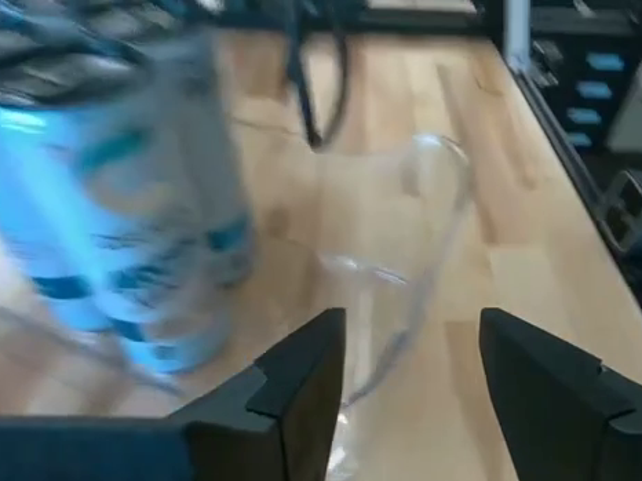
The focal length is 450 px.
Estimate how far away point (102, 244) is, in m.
0.172
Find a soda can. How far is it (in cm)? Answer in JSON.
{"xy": [70, 97], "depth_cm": 14.5}
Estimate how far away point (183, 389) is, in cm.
24.2
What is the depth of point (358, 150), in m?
0.420
